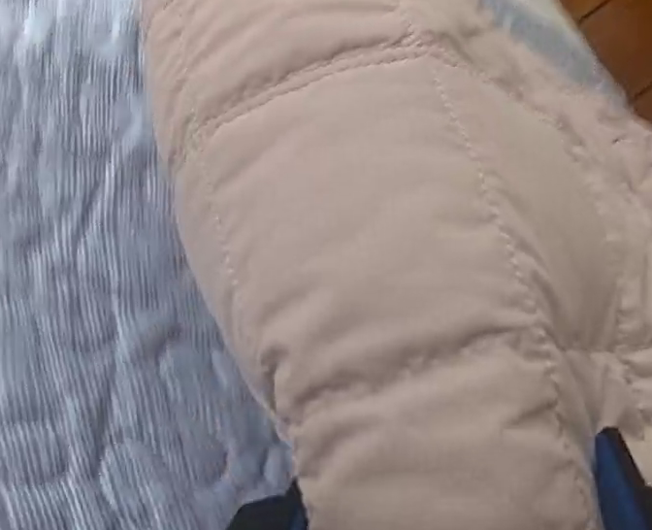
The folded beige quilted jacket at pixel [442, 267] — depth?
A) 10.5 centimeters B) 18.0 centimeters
A) 10.5 centimeters
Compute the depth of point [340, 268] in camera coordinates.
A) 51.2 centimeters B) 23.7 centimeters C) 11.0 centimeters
C) 11.0 centimeters
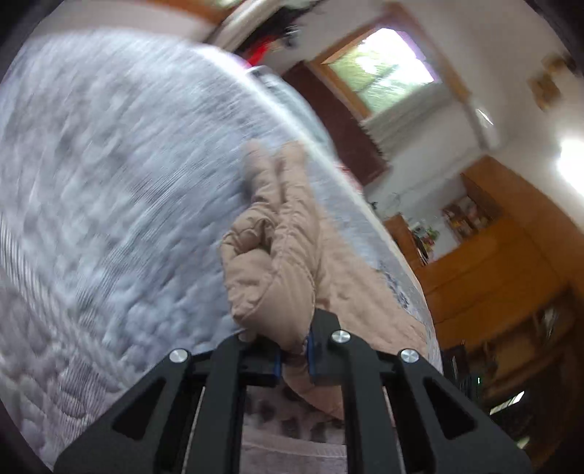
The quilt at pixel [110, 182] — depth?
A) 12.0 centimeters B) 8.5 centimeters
A) 12.0 centimeters
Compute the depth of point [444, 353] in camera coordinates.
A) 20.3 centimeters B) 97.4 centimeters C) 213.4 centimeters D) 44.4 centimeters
B) 97.4 centimeters
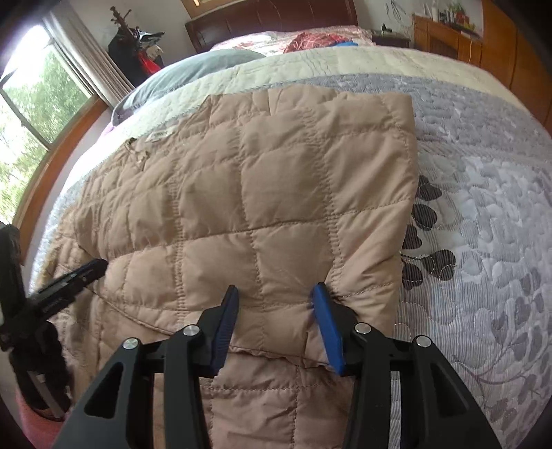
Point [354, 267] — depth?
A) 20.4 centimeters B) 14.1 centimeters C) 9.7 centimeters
C) 9.7 centimeters
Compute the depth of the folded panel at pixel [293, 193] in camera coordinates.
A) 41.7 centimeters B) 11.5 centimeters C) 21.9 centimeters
B) 11.5 centimeters
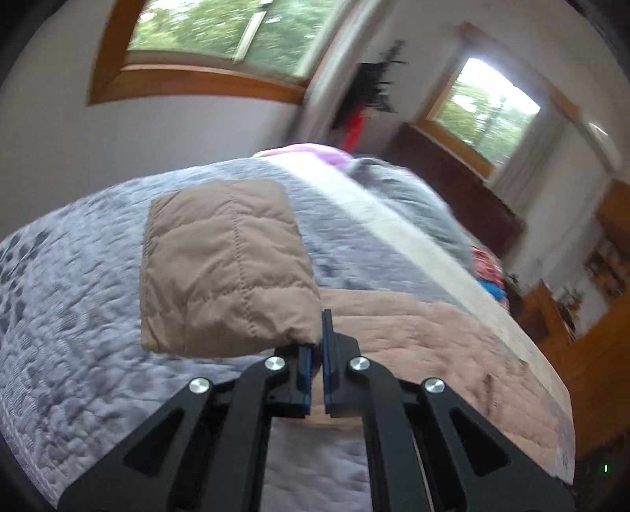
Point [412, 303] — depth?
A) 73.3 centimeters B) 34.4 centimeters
B) 34.4 centimeters
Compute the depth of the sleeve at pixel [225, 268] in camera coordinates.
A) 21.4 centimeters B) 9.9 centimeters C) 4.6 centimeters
B) 9.9 centimeters
